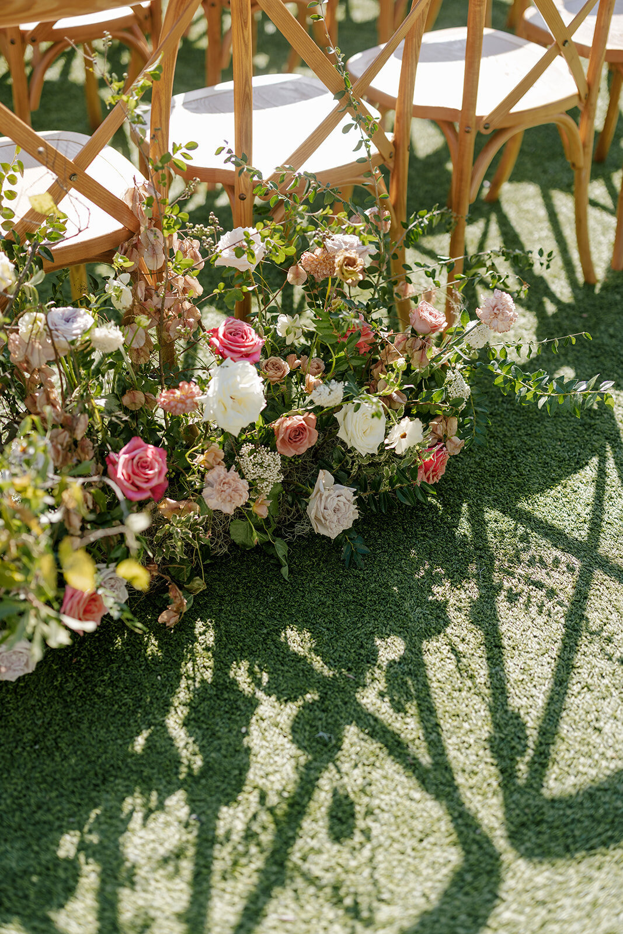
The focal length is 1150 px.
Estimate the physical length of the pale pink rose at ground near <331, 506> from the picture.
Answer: Approx. 0.3 ft.
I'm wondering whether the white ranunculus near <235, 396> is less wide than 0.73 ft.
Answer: Yes.
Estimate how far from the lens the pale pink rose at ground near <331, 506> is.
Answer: Approx. 5.3 ft.
